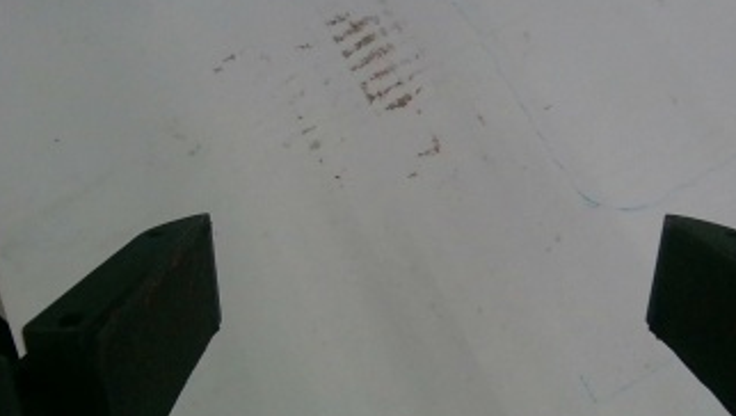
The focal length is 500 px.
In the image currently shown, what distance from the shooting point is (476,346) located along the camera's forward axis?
0.252 m

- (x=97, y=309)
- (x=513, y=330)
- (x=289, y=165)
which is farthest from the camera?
(x=289, y=165)

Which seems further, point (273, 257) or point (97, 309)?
point (273, 257)

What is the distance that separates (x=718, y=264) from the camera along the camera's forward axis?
0.078 metres

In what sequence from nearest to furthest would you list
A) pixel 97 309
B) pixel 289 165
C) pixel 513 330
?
pixel 97 309 < pixel 513 330 < pixel 289 165

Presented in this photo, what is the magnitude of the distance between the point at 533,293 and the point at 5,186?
0.970 ft

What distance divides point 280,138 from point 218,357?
12.2 centimetres

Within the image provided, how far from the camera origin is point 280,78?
0.964ft

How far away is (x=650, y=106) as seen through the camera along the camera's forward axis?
28.2cm

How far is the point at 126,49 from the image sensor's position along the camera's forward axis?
30.2 cm

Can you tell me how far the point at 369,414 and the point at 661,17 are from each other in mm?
288

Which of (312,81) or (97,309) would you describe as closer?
(97,309)

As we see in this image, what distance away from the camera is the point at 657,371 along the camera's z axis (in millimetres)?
246

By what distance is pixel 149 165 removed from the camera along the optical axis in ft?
0.928

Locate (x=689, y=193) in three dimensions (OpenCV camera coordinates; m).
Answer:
(0.179, -0.008, 0.269)

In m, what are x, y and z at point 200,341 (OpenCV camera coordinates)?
(-0.030, 0.024, 0.090)

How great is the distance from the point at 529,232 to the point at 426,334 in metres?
0.078

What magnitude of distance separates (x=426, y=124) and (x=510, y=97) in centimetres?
5.3

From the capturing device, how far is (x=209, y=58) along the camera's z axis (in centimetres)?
29.9

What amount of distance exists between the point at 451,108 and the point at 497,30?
0.059m

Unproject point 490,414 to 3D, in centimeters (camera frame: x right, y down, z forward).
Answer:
(6.1, 10.3, 24.4)

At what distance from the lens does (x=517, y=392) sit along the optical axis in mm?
246

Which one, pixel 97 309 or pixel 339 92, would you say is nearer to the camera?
pixel 97 309
